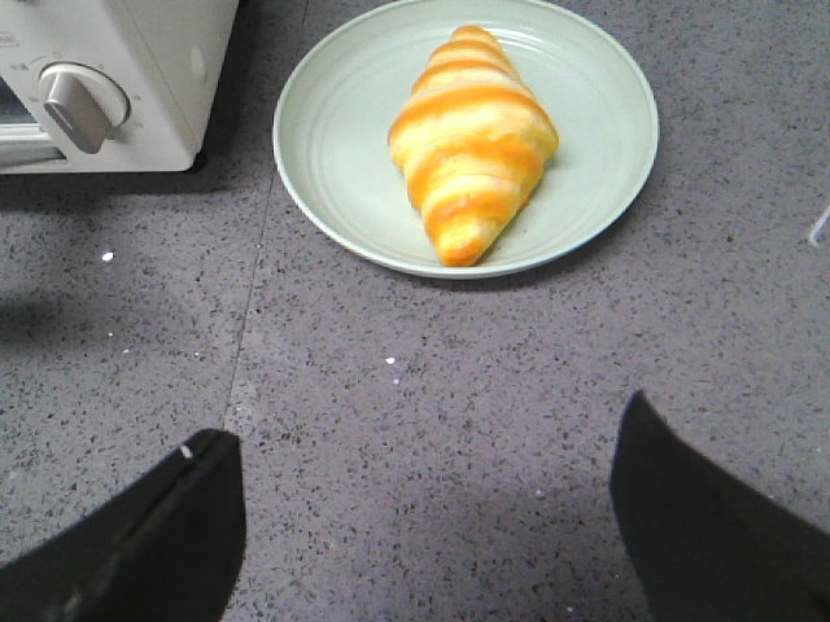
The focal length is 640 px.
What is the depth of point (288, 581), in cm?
25.0
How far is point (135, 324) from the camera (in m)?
0.31
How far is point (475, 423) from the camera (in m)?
0.28
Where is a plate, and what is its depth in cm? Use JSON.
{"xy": [344, 93], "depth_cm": 37.2}
